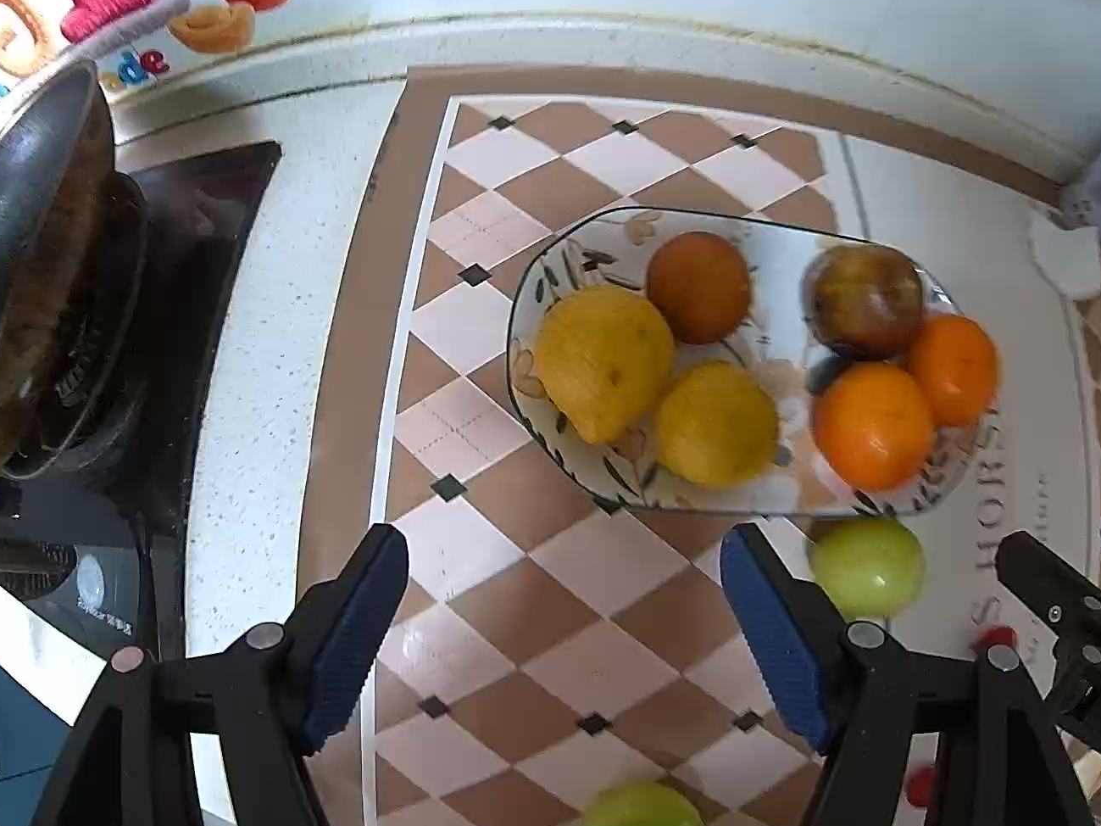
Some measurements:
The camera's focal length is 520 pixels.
Input: Should the operator aim the camera further left or right to frame the green fruit at (x=865, y=562) in the middle?
Output: right
Input: Suppose the robot is aiming for the lemon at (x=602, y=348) but is positioned above the green fruit at (x=865, y=562) by mistake. To fix this, should it move left or right?
Output: left
